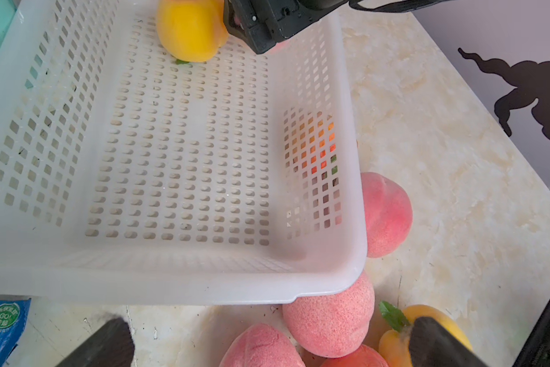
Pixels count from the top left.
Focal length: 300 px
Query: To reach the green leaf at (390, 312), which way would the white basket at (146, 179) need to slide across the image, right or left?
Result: right
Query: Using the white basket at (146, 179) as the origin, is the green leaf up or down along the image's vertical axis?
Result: down
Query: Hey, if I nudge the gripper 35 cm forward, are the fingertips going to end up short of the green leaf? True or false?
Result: false
